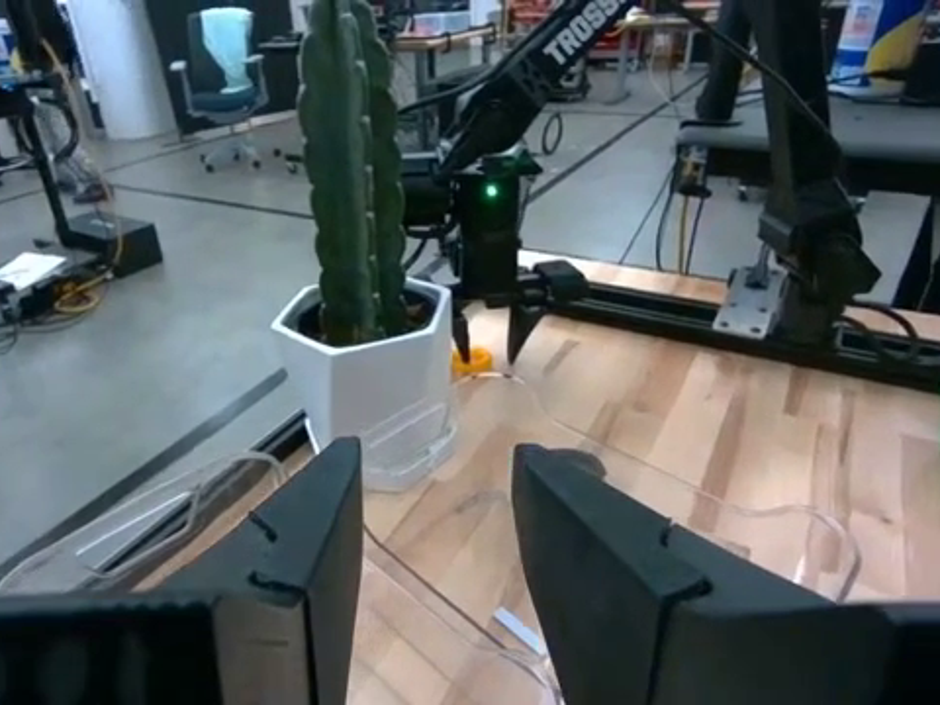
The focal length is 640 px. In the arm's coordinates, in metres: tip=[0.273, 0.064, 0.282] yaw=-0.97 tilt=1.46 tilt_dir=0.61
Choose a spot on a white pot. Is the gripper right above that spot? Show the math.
White pot: pixel (375, 384)
Spot straight below the gripper: below the image
Offset right in the image ≈ -0.023 m
Offset up in the image ≈ 0.319 m
Image right, in the arm's axes = (cos(yaw), sin(yaw)) = (cos(-0.97), sin(-0.97)) = (0.565, -0.825)
Image up, in the arm's axes = (-sin(yaw), cos(yaw)) = (0.825, 0.565)
Move = offset right · image right + offset up · image up = -0.023 · (0.565, -0.825) + 0.319 · (0.825, 0.565) = (0.250, 0.199) m
Goal = tip + move = (0.273, 0.064) + (0.250, 0.199) = (0.523, 0.263) m
Distance to move = √(0.250² + 0.199²) = 0.320 m
Lined up (within 0.02 m)? 0.320 ≥ 0.02, so no
